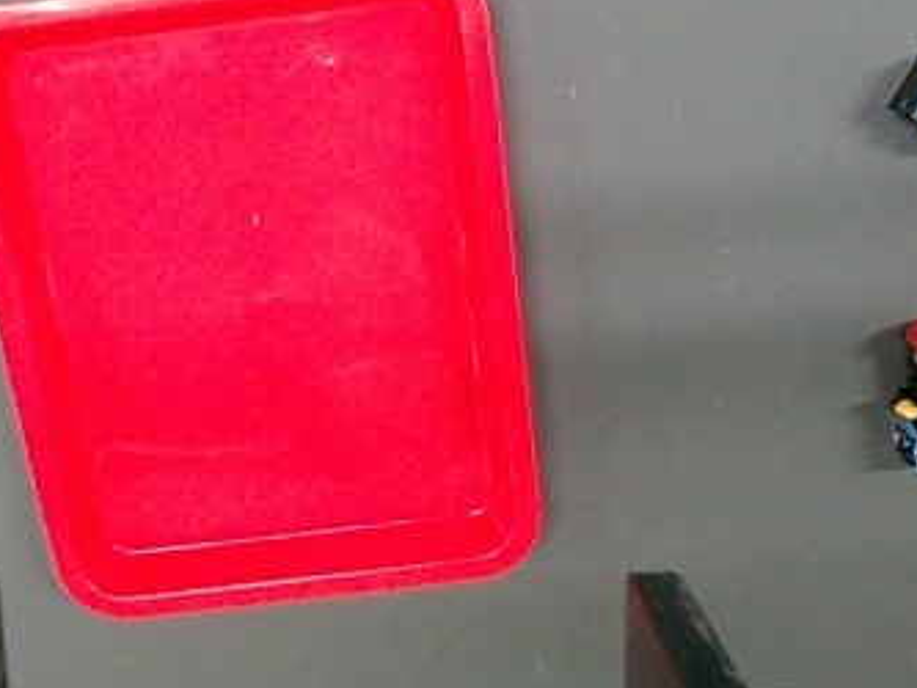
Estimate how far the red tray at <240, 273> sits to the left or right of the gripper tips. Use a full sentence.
To be in line with the red tray at <240, 273>, the fingertips should slide 6.6 cm left.

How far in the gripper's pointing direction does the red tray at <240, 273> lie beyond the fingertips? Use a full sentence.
Projected onto the approach axis, the distance from the fingertips to the red tray at <240, 273> comes to 39.8 cm.

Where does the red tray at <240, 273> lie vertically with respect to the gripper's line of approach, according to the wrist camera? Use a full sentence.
In the wrist camera image, the vertical offset of the red tray at <240, 273> from the gripper's pointing line is 1.1 cm up.

